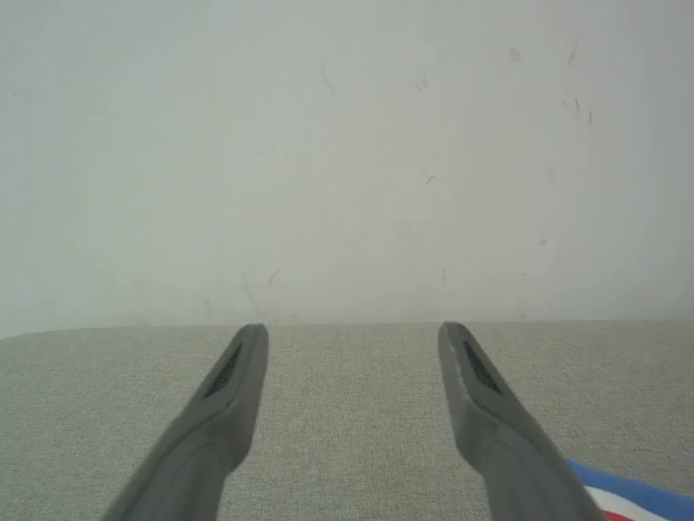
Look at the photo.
Operator: Looking at this photo, what's the depth of the spot at pixel 246,206?
(a) 298 millimetres (b) 516 millimetres
Robot: b
Operator: Find the distance between the spot at pixel 326,387 and the camera.
(a) 216 millimetres (b) 543 millimetres (c) 342 millimetres (d) 136 millimetres
Robot: c
Operator: farther from camera: the spot at pixel 662,463 than the spot at pixel 267,80?
(a) Yes (b) No
Robot: b
Operator: From the spot at pixel 246,206, how far is the spot at pixel 662,463?
(a) 1239 millimetres (b) 2057 millimetres (c) 747 millimetres (d) 450 millimetres
Robot: d
Operator: Kindly provide the distance between the spot at pixel 326,387 and the spot at pixel 193,146.
(a) 651 millimetres (b) 305 millimetres
Robot: b
